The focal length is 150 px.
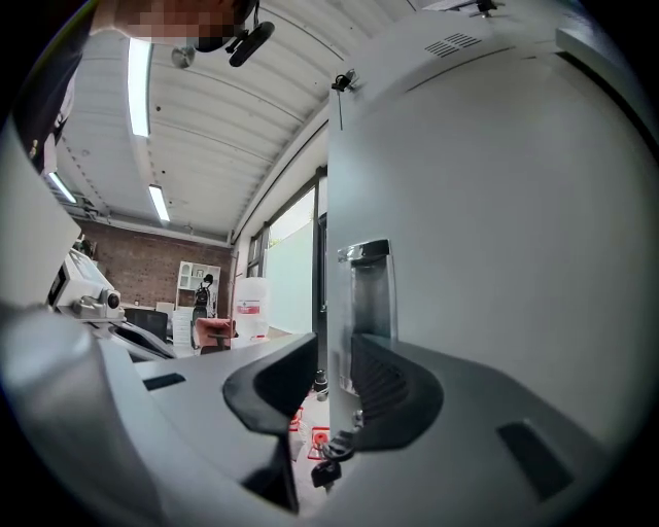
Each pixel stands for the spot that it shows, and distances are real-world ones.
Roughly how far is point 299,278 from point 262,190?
143.5 cm

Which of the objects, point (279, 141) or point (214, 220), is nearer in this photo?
point (279, 141)

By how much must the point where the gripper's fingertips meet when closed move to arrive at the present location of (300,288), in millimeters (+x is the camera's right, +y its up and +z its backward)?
(-343, -262, -1585)

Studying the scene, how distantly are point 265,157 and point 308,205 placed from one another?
0.875 meters

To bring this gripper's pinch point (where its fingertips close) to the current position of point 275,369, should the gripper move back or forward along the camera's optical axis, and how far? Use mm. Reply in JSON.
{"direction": "back", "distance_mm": 45}

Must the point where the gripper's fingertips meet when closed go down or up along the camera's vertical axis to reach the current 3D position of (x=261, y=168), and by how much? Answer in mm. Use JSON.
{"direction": "up", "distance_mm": 1345}

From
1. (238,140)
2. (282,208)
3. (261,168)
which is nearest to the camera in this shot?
(238,140)

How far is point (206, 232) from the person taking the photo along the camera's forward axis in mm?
3239

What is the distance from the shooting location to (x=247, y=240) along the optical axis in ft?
10.843

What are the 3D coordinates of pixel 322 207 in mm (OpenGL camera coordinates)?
(-86, 513, -1459)

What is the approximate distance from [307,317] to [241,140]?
2.152 m

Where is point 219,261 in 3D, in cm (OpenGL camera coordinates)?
(-280.7, -4.0, -342.1)

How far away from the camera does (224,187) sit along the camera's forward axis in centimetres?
212.3

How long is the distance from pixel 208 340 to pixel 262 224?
220.2cm

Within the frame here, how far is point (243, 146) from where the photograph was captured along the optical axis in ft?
4.900

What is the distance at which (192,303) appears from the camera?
2838 millimetres

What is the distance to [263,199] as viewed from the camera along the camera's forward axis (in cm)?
223.9

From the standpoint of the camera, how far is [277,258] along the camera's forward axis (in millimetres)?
2268

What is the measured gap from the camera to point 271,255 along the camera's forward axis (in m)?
2.468

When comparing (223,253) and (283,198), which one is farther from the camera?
(223,253)

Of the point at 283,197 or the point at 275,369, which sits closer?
the point at 275,369

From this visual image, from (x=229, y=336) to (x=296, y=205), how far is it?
199.0cm

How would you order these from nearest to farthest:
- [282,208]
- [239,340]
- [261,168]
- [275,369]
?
[275,369], [239,340], [261,168], [282,208]

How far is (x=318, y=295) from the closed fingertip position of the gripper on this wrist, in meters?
1.168

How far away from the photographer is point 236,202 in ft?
8.309

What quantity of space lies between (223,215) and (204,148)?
1.734 meters

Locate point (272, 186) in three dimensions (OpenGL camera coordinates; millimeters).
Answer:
(-827, 1028, -1978)
